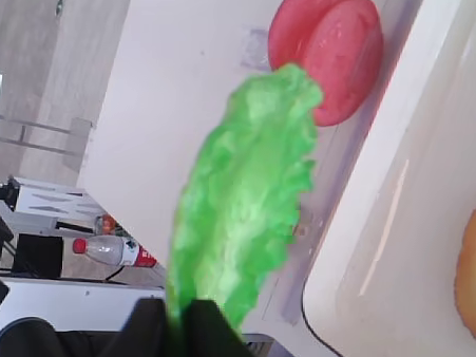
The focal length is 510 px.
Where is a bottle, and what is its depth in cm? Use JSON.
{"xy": [112, 249], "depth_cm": 128.2}
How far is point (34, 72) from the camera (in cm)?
372.8
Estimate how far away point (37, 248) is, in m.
2.13
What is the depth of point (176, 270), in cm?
12.3
